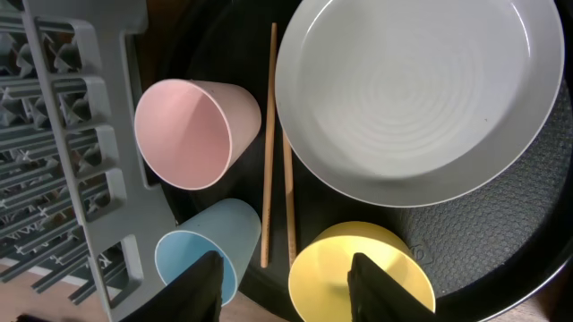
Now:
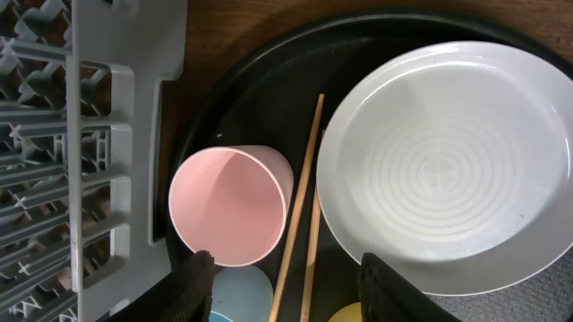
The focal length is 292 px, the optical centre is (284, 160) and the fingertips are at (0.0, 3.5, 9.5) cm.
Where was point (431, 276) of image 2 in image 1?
[401, 191]
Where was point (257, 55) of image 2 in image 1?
out of view
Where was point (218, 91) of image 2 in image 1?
[178, 36]
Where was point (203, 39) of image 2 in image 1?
out of view
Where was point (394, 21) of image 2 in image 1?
out of view
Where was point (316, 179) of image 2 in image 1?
[277, 109]
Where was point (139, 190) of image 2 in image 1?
[123, 137]
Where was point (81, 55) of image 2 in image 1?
[32, 10]
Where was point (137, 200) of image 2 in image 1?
[123, 147]
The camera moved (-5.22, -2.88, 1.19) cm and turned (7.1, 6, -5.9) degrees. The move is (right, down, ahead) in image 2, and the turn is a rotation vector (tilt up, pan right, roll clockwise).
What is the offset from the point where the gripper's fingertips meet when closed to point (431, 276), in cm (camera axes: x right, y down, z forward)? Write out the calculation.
Same point in image 1: (401, 191)
Lens distortion: small
Corrected for the turn = (401, 191) rotated by (-7.1, -6, 5.9) degrees = (364, 237)
Parallax in x = 364 - 431 = -67 px
Pixels from centre = 364 - 284 = 80 px
Depth = (focal length × move right - pixels from centre × move ahead) / parallax = (292 × (-5.22) - 80 × 1.19) / (-67) = (-1524.24 - 95.2) / (-67) = -1619.44 / (-67) = 24.2 cm
Right of the camera ≈ 12.3 cm
Down from the camera ≈ 9.8 cm
From the fingertips = (right, down, depth) - fingertips = (12.3, 9.8, 24.2) - (0.0, 3.5, 9.5) = (12.3, 6.3, 14.7) cm
Between the fingers? no
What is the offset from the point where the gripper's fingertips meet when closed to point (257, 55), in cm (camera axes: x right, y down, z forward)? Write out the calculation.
Same point in image 1: out of view, so can't triangulate
Depth by eye ≈ 22.2 cm
Right of the camera = (x - centre x) × depth / focal length = (257 - 284) × 22.2 / 292 = -2.1 cm
Down from the camera = (y - centre y) × depth / focal length = (55 - 160) × 22.2 / 292 = -8.0 cm
From the fingertips = (right, down, depth) - fingertips = (-2.1, -8.0, 22.2) - (0.0, 3.5, 9.5) = (-2.1, -11.5, 12.7) cm
Between the fingers? no
